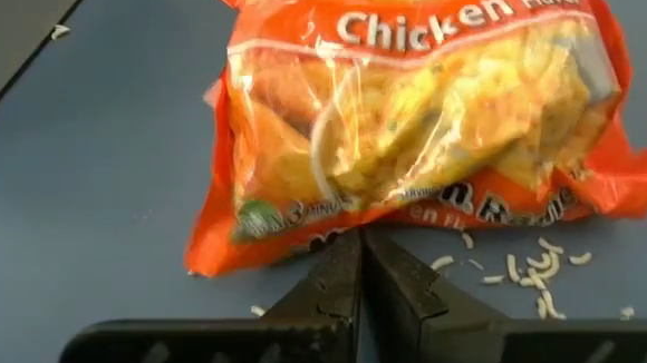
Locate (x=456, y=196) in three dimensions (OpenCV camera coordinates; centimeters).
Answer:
(3.5, 0.4, 9.4)

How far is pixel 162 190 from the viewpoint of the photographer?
127mm

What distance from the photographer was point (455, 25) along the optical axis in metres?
0.09

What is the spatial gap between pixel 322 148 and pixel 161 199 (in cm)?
6.9

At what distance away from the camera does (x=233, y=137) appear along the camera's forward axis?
99 mm

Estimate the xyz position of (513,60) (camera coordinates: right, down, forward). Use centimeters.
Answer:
(4.5, -2.9, 8.5)

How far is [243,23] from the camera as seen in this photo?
100 mm

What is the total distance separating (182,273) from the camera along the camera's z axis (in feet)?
0.36

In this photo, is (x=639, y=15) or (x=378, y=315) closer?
(x=378, y=315)

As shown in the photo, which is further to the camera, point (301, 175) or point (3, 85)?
point (3, 85)

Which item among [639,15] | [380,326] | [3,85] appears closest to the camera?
[380,326]

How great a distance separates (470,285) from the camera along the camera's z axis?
10.0 cm

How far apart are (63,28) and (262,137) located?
161 mm

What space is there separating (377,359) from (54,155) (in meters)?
0.14

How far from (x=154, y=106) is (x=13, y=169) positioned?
0.188 feet

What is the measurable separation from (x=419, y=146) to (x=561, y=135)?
3.5 centimetres

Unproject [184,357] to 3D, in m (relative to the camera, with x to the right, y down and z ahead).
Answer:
(-0.014, 0.018, 0.036)

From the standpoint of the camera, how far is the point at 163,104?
0.484 ft

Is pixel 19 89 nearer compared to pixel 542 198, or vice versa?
pixel 542 198

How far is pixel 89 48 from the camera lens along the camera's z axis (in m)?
0.17

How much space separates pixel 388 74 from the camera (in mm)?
88

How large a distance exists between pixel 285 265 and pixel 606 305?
8.8 cm

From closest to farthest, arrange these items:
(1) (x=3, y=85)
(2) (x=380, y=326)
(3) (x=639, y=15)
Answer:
(2) (x=380, y=326) → (3) (x=639, y=15) → (1) (x=3, y=85)
